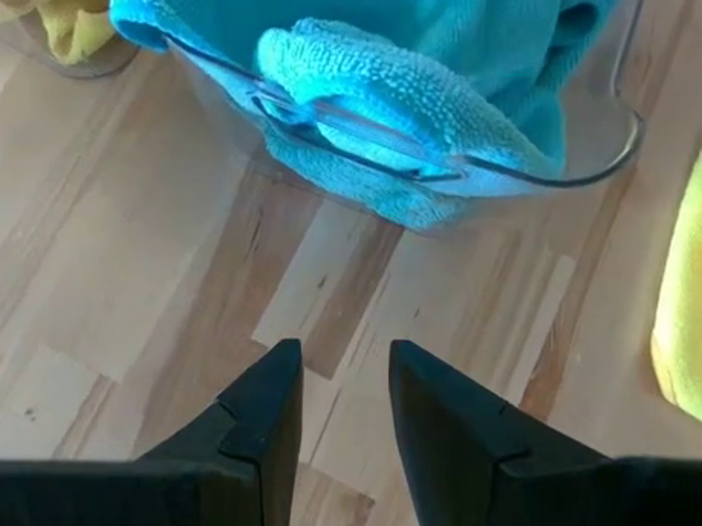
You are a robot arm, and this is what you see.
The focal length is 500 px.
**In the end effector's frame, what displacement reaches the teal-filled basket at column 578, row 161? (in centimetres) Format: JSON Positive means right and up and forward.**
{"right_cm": 13.6, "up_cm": 2.5, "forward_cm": 17.5}

